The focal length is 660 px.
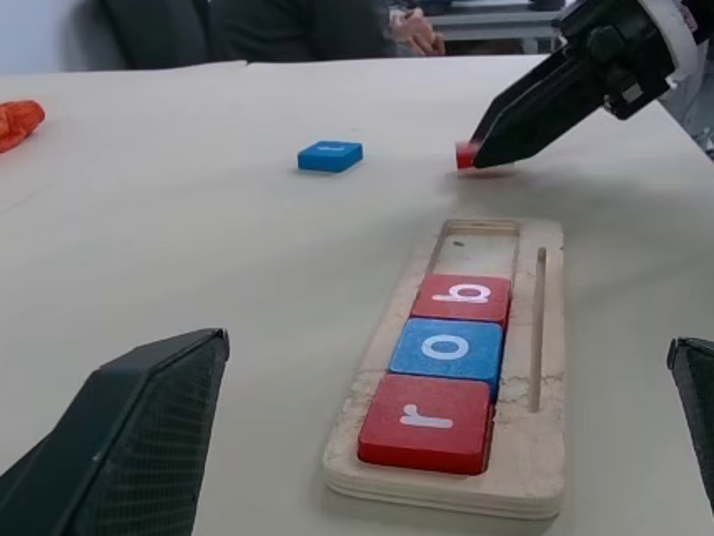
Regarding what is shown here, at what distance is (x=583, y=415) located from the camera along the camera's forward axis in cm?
16.6

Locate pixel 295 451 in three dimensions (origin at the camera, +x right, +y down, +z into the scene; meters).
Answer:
(-0.016, 0.047, 0.165)

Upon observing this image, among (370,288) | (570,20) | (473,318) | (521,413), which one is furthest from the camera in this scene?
(570,20)

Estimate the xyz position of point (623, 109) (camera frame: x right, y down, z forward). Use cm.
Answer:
(12.6, -7.5, 30.4)

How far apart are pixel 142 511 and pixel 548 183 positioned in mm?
286

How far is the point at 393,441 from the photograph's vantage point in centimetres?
14.9

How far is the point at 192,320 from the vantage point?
231 mm

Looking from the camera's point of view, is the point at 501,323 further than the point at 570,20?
No

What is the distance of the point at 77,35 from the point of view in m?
1.053

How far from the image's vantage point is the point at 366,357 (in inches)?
7.52

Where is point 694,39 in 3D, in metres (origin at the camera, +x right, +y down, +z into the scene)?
(0.159, -0.108, 0.302)

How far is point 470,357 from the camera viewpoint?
0.583 feet

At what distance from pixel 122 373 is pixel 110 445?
0.013m

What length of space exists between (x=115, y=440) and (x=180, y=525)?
0.022m

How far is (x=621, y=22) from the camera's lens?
28.7 centimetres

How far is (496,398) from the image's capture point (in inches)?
6.53

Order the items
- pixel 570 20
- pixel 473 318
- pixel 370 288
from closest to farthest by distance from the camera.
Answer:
pixel 473 318
pixel 370 288
pixel 570 20

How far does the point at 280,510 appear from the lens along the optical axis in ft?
0.485

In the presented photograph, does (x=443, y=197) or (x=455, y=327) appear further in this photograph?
(x=443, y=197)

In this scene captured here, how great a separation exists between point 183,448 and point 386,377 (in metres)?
0.096

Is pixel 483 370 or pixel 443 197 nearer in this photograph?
pixel 483 370

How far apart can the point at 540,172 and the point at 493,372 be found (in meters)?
0.192

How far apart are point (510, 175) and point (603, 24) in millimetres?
83
